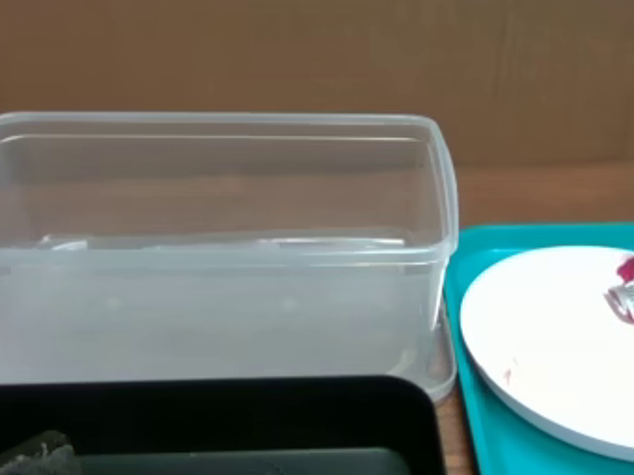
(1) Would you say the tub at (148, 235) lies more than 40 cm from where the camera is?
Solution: yes
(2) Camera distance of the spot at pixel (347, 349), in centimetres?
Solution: about 30.8 cm
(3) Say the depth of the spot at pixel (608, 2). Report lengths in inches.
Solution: about 21.2 in
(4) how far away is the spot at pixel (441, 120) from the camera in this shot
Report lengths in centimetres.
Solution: about 59.6 cm
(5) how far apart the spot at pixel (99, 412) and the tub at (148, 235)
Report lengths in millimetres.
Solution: about 208 mm
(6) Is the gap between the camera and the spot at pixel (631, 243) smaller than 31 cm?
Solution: no
